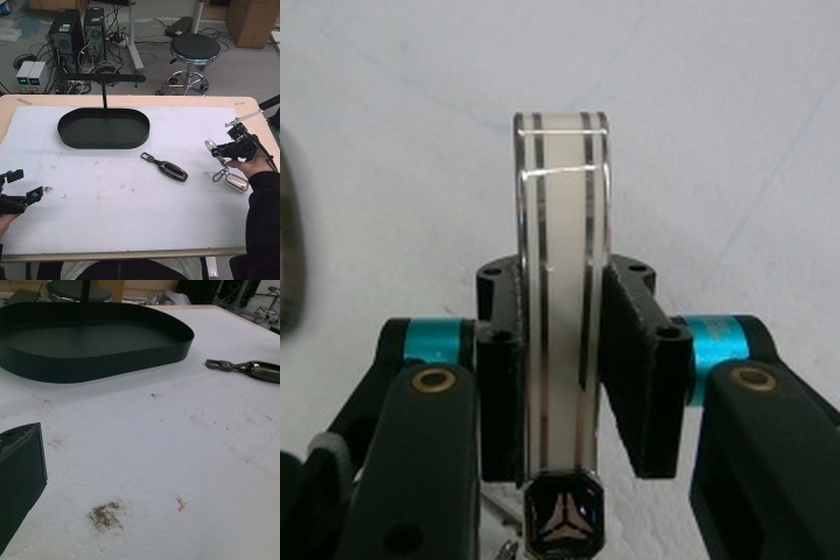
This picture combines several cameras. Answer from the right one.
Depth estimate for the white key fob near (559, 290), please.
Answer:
I'd say 10.3 cm.
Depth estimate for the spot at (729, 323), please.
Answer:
I'd say 8.9 cm.
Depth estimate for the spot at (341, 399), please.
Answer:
I'd say 16.0 cm.
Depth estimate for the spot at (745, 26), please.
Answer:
I'd say 20.3 cm.
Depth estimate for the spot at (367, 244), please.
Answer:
I'd say 17.6 cm.
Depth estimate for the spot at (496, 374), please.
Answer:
I'd say 7.8 cm.
